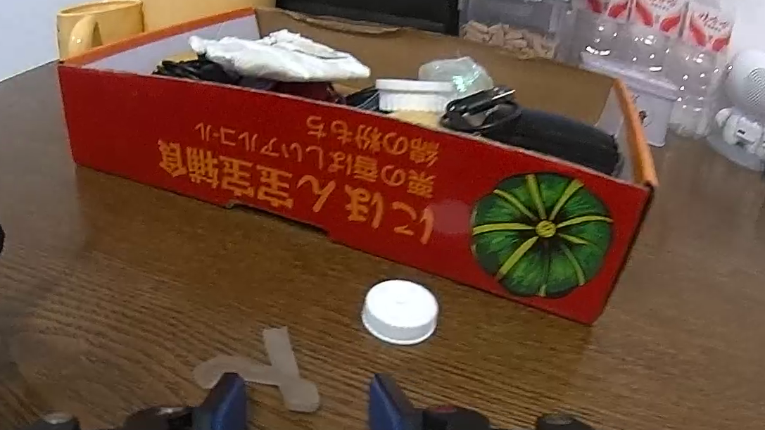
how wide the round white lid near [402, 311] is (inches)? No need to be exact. 1 inch
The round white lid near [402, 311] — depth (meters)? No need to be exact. 0.20 meters
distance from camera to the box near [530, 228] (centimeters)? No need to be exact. 20 centimeters
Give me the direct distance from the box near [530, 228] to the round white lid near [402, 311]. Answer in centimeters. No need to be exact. 6 centimeters
